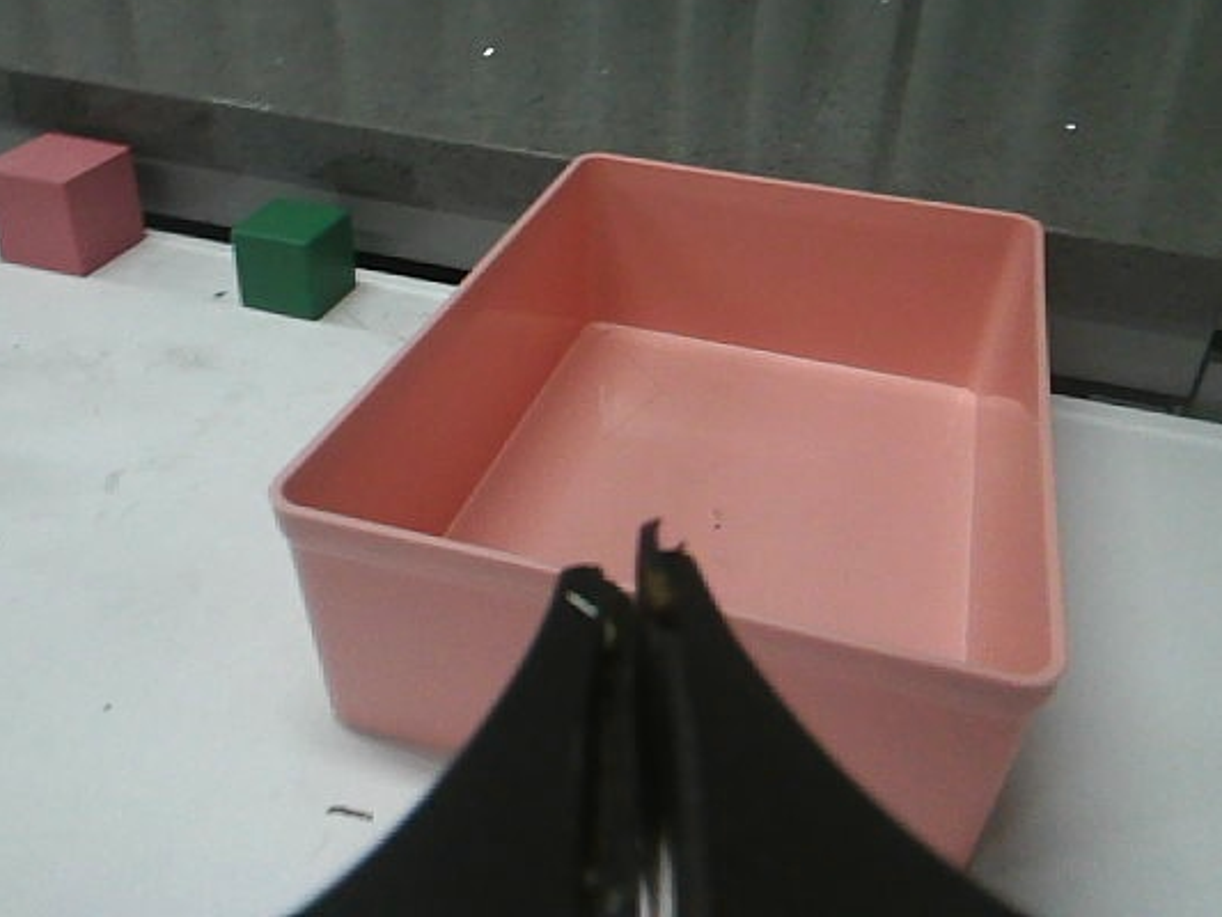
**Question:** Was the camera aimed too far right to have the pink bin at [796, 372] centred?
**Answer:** no

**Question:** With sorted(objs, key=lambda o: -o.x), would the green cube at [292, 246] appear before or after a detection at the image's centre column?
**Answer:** after

